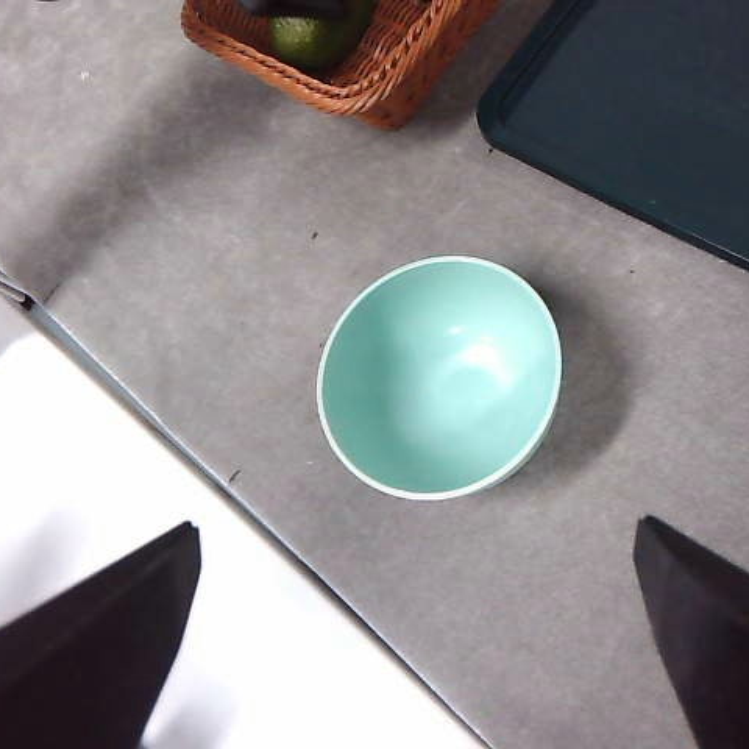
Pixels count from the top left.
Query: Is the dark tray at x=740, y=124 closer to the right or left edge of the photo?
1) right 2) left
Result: 1) right
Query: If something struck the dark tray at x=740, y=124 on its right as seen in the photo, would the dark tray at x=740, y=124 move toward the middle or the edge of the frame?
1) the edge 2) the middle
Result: 2) the middle
